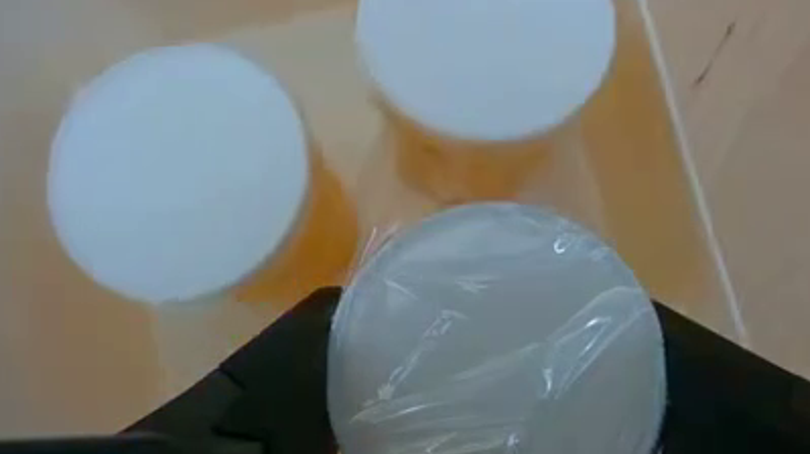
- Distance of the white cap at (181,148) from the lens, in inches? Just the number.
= 4.2
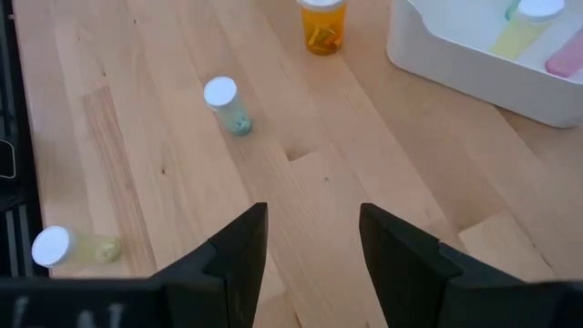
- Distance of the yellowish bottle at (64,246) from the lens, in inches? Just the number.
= 8.0
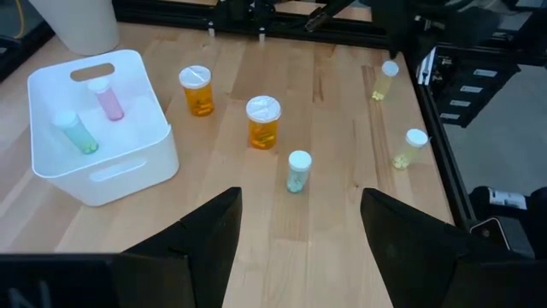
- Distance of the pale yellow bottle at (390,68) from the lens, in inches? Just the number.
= 17.3
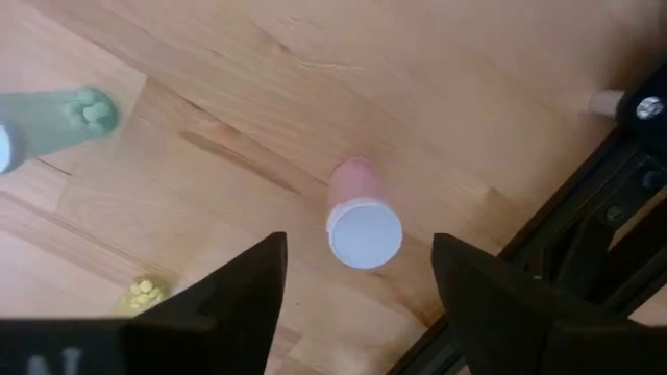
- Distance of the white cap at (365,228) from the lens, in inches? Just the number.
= 4.8
